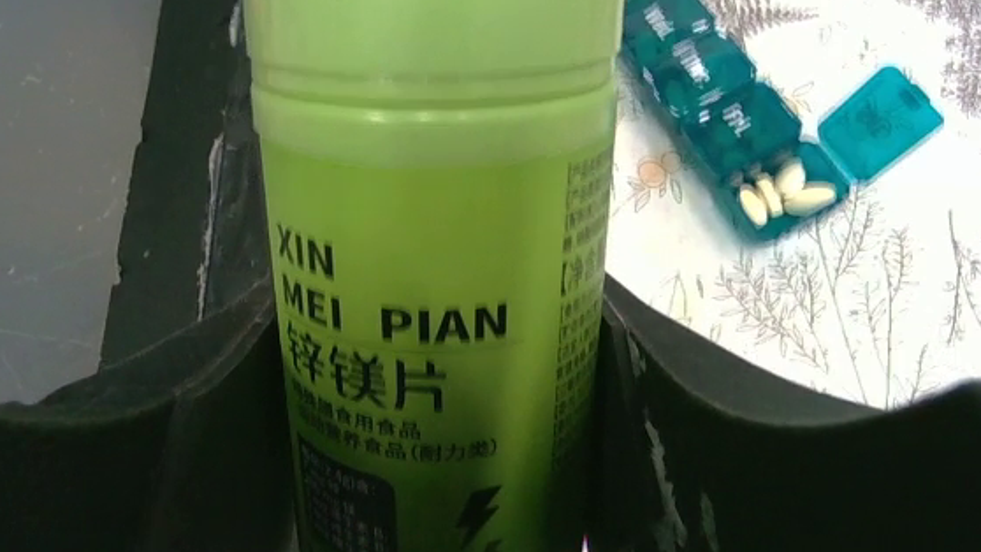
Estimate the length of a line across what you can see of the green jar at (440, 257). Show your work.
Actual size ≈ 4.3 cm
Edges: (271, 257), (603, 257)
Apparent size = 603 - 271 = 332 px
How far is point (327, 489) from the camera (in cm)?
9.4
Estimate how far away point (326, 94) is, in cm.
7.4
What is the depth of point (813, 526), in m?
0.053
